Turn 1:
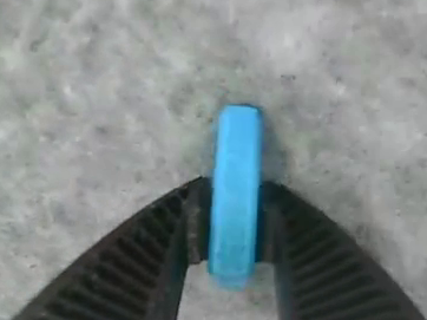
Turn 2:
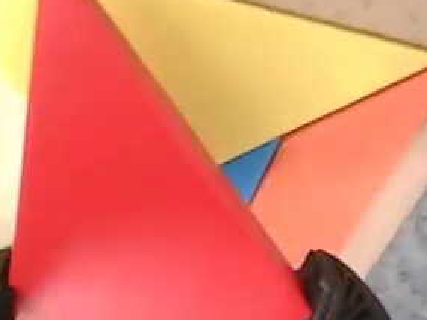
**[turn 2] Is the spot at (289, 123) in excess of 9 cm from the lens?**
yes

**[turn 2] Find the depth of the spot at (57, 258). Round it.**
Looking through the camera, the spot at (57, 258) is about 12 cm away.

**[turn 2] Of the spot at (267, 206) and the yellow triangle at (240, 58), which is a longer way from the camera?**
Ranking the spot at (267, 206) and the yellow triangle at (240, 58) by depth, the farther comes out as the spot at (267, 206).

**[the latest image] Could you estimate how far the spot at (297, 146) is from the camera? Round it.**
The camera sees the spot at (297, 146) at a depth of 14 cm.

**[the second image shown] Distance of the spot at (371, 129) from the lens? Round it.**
The z-distance from the camera to the spot at (371, 129) is 14 cm.

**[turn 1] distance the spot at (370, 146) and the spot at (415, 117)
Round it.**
Measured in 3D, the distance from the spot at (370, 146) to the spot at (415, 117) is 1 cm.

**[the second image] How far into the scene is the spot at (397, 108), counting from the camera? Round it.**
From where the picture was taken, the spot at (397, 108) is about 14 cm away.

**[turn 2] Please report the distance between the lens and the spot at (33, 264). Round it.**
The spot at (33, 264) lies at roughly 12 cm from the camera.

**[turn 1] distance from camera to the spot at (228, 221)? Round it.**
Along the camera's viewing axis, the spot at (228, 221) is 11 cm out.

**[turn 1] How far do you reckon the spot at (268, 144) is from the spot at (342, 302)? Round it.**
The vector from the spot at (268, 144) to the spot at (342, 302) has a length of 4 cm.

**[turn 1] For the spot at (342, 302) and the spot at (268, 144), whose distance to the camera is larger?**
Out of the spot at (342, 302) and the spot at (268, 144), the one further from the camera is the spot at (268, 144).

